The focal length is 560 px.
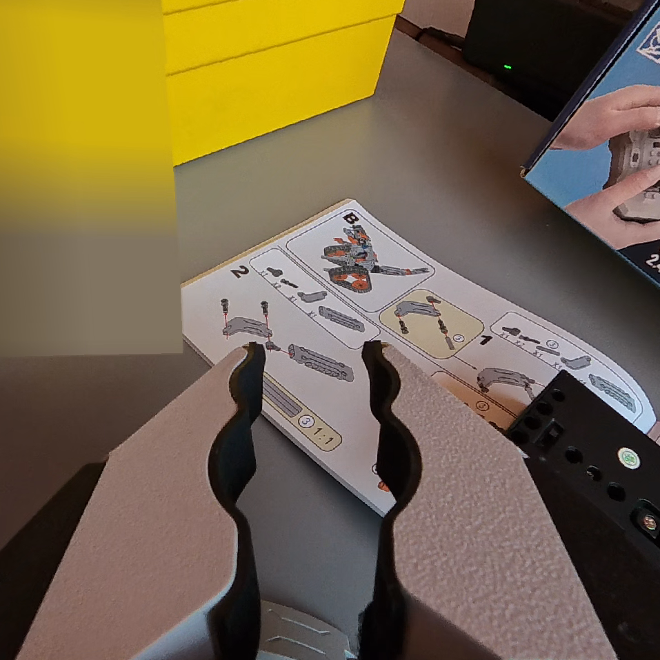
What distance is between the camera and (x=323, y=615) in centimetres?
16.3

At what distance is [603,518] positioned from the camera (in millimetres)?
80

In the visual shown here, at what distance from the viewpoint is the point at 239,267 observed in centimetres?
26.3

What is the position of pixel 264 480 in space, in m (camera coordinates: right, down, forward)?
(-0.024, 0.055, 0.191)

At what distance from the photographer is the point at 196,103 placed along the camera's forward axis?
0.290 meters

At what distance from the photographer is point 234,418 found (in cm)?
10.2

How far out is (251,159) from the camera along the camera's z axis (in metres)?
0.324

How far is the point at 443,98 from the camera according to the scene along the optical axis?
40.2 cm

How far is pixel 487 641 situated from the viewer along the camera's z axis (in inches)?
2.43

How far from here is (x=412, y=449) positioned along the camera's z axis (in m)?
0.095
